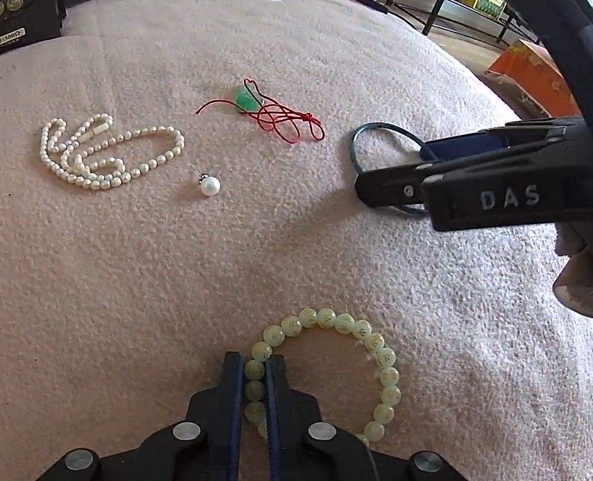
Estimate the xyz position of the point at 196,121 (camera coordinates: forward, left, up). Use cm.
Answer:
(17.9, 5.4, 6.7)

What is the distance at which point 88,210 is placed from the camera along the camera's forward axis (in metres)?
0.133

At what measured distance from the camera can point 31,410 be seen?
0.084m

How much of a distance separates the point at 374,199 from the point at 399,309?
5.6 cm

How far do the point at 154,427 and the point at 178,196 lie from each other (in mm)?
98

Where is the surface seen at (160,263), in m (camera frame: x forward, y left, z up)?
(0.128, 0.053, -0.008)

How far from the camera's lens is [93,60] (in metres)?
0.202

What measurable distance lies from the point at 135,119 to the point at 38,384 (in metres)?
0.146

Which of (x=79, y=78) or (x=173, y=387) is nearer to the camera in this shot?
(x=173, y=387)

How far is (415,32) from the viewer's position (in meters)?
0.406

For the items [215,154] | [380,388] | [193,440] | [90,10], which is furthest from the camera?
[90,10]

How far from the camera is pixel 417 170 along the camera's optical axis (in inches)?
5.78

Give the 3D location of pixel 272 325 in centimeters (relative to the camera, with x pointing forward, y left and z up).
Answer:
(12.6, 0.8, -3.1)

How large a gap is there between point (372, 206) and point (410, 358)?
77 millimetres

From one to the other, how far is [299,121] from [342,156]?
0.034m

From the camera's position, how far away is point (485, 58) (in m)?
1.678

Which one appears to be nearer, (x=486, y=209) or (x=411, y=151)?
(x=486, y=209)

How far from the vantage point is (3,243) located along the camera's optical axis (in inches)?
4.44

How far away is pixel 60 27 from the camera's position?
0.223m

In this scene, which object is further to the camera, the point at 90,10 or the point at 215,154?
the point at 90,10

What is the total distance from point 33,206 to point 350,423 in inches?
6.50

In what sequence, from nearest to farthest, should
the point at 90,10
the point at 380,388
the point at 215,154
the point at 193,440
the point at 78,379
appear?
the point at 193,440 → the point at 78,379 → the point at 380,388 → the point at 215,154 → the point at 90,10

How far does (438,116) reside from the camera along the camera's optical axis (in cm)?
25.5
